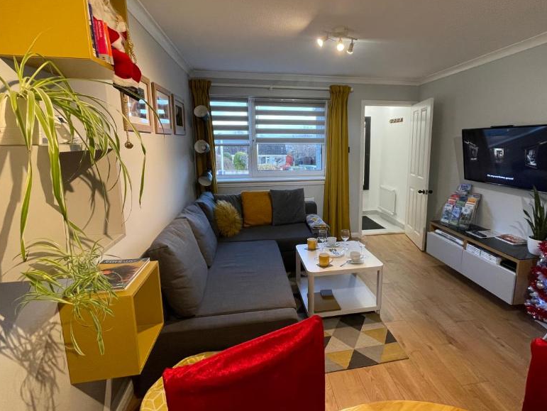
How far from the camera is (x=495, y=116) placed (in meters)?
2.75

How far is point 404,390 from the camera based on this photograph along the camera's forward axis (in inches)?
68.2

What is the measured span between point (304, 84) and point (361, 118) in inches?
38.9

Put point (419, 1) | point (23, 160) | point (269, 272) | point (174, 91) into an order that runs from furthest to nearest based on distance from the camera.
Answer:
point (174, 91) > point (269, 272) > point (419, 1) > point (23, 160)

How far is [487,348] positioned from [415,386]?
0.73 m

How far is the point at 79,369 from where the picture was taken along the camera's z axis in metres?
1.28

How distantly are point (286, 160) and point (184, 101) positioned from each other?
5.35 feet

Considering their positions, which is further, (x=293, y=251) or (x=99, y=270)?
(x=293, y=251)

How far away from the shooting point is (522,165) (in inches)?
92.6

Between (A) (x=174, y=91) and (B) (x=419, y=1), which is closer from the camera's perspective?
(B) (x=419, y=1)

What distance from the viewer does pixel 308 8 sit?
1.95 m

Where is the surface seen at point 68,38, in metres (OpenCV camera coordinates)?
(-0.58, -0.48, 0.89)

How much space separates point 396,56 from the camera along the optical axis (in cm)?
294

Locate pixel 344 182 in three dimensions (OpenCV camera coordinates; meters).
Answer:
(1.10, -0.36, 4.26)

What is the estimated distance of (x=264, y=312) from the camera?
6.28 ft

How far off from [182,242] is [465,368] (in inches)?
83.0

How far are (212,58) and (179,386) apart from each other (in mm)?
3314

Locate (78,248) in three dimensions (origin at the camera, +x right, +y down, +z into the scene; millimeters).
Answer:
(-617, 136, 1027)

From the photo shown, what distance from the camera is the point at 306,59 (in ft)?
10.5

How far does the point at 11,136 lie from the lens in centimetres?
81

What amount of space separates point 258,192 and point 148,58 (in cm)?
198

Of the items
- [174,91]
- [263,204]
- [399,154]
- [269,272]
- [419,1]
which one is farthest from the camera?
[399,154]

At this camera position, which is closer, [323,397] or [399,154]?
[323,397]
